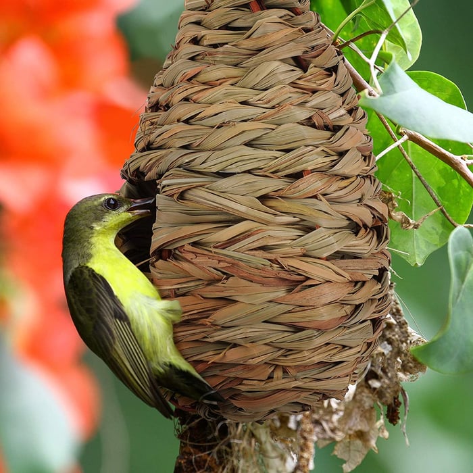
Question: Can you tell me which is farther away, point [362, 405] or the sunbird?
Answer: Point [362, 405]

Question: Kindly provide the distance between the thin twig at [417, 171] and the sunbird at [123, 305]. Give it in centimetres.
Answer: About 11.8 centimeters

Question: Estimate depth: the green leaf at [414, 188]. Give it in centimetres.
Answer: About 39.5 centimeters

